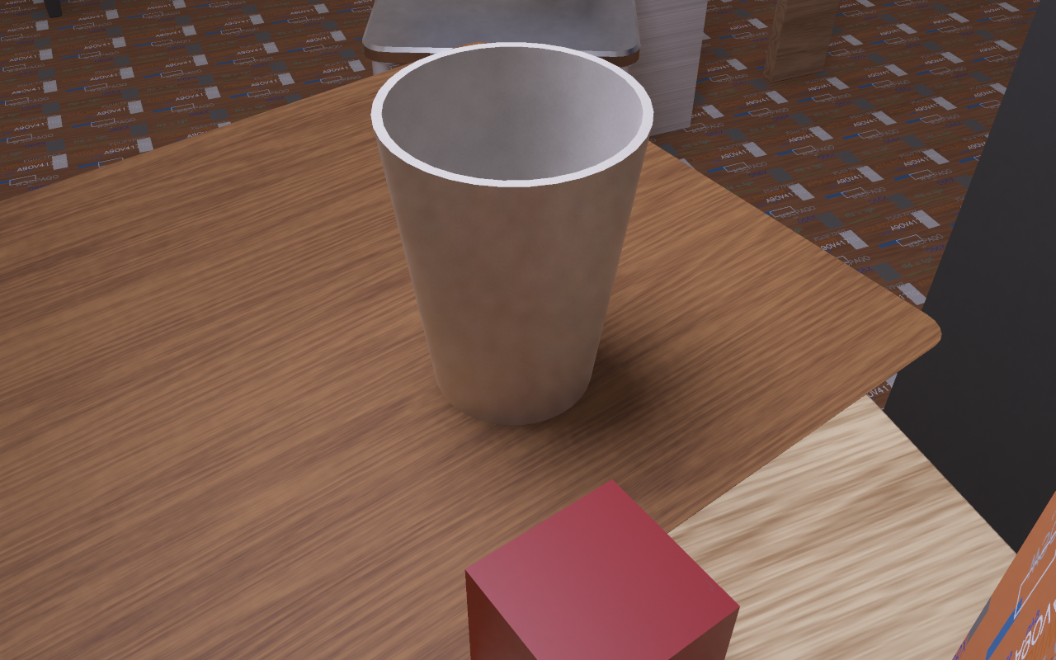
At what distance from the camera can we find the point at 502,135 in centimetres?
32.4

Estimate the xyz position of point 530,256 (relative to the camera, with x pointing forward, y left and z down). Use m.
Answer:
(0.269, -0.001, -0.021)

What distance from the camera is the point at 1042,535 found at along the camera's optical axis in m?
0.13

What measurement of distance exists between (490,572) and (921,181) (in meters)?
2.04

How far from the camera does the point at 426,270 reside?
0.942ft

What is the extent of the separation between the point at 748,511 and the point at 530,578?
3.96 inches

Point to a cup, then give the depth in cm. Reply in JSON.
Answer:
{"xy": [512, 241], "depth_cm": 26.4}

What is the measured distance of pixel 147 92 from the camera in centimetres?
229.8

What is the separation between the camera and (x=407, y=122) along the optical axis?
0.30 metres

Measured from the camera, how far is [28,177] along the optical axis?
2.03 metres

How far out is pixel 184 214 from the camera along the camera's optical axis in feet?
1.37

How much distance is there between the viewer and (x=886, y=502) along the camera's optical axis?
0.31 metres

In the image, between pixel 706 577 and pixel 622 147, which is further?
pixel 622 147

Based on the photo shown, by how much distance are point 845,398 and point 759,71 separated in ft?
7.27

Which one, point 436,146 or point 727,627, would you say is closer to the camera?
point 727,627

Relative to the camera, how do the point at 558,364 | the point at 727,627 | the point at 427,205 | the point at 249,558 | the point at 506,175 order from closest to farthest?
the point at 727,627
the point at 427,205
the point at 249,558
the point at 558,364
the point at 506,175

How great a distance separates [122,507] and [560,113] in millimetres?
188

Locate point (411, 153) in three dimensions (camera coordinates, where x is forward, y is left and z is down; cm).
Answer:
(30.4, 3.7, -5.6)
